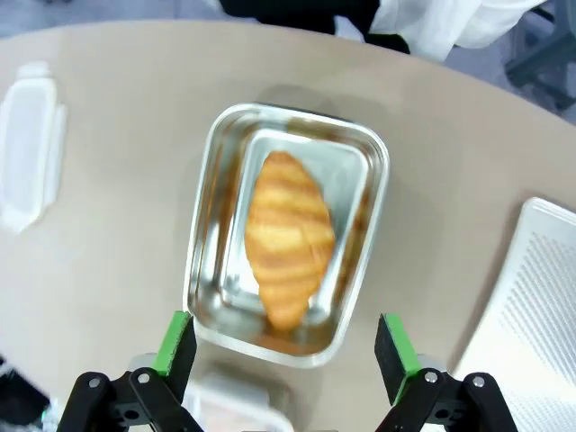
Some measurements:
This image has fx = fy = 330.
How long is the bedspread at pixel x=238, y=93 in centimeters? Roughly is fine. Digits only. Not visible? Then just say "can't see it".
can't see it
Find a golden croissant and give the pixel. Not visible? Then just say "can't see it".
x=288, y=237
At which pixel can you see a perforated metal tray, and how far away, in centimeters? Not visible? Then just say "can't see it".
x=541, y=287, 24 centimetres
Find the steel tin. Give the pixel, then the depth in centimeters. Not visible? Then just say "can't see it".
x=202, y=206, 24 centimetres
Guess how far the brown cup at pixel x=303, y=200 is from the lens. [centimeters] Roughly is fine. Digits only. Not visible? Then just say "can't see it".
can't see it
